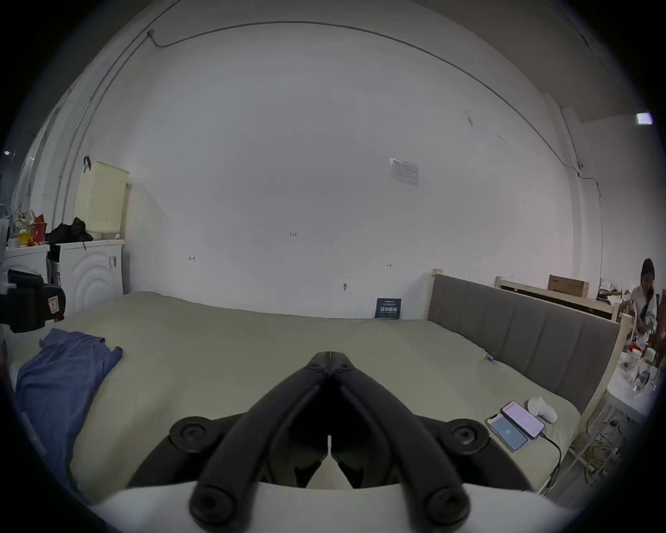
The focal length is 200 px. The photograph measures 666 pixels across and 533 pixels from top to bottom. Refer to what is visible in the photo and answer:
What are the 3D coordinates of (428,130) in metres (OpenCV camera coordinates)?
(0.741, -1.062, 1.182)

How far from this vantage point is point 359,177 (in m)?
1.149

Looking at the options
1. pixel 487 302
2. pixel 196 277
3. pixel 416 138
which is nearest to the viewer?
pixel 487 302

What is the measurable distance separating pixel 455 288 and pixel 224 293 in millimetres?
1375

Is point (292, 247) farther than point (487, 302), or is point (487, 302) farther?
point (292, 247)

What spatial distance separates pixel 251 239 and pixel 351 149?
33.26 inches

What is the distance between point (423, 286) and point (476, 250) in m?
0.608

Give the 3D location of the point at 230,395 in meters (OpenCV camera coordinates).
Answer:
(-0.267, 0.336, 0.398)

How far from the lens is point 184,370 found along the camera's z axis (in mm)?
429

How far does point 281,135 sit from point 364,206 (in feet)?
2.318

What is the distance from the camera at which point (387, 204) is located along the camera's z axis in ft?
3.917

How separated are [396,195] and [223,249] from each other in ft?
3.760

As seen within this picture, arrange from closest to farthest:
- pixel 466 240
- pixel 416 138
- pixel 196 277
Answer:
pixel 196 277 → pixel 416 138 → pixel 466 240

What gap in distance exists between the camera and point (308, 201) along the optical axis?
1120 mm

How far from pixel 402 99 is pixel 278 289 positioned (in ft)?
5.573

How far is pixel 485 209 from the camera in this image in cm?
132.6

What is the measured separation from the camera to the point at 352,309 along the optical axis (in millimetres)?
1227

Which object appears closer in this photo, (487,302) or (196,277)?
(487,302)

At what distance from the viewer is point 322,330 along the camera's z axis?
36.84 inches

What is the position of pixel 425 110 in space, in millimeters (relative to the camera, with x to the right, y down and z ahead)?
(755, -1281, 1160)

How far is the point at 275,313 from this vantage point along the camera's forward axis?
115.8 centimetres

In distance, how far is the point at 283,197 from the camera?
1095 millimetres

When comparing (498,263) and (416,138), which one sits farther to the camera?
(498,263)
